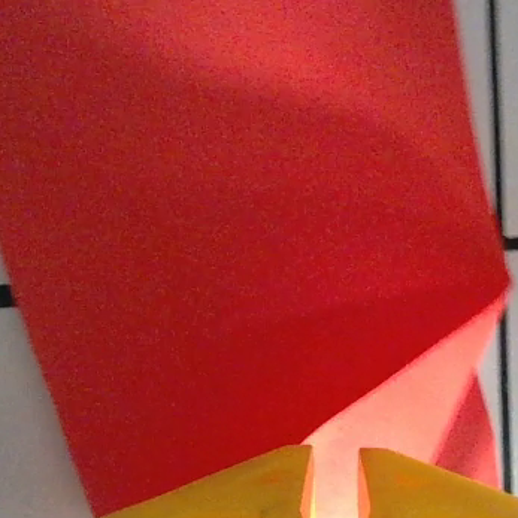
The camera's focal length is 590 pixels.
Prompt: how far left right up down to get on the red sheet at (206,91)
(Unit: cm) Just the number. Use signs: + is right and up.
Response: [-2.5, 5.1]

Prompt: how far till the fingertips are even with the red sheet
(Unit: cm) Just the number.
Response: 4.8

